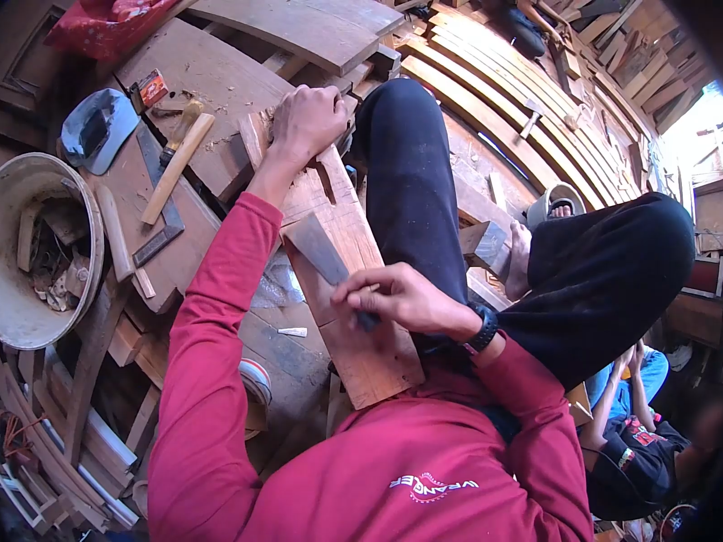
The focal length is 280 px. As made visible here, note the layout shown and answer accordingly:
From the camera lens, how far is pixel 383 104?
0.350 metres

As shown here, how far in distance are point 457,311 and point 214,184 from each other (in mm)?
378

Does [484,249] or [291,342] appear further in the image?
[291,342]

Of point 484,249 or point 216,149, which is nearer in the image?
point 216,149

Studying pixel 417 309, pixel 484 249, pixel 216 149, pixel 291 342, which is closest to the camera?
pixel 417 309

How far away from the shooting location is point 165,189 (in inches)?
13.41

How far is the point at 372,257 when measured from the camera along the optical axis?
380mm

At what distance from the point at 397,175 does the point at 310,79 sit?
0.341 m

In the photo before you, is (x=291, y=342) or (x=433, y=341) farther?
(x=291, y=342)

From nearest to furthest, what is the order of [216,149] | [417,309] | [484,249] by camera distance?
[417,309] < [216,149] < [484,249]

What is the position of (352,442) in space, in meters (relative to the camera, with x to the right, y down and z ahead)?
(-0.006, 0.185, 0.259)

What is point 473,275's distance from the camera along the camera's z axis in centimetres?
102.1

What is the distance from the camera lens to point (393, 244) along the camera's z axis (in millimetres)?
381

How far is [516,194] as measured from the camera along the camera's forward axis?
3.666 feet

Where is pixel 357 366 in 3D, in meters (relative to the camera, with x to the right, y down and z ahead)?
(-0.004, 0.138, 0.385)

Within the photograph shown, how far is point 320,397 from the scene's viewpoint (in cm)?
105.6

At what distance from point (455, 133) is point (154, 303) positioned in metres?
1.244

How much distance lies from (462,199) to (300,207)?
0.830 m

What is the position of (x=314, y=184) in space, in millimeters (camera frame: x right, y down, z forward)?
(-62, -118, 360)

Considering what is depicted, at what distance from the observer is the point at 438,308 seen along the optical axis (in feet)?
0.960

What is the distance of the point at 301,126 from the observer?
311 mm

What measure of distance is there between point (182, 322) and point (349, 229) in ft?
0.829

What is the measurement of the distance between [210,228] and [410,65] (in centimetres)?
114.2
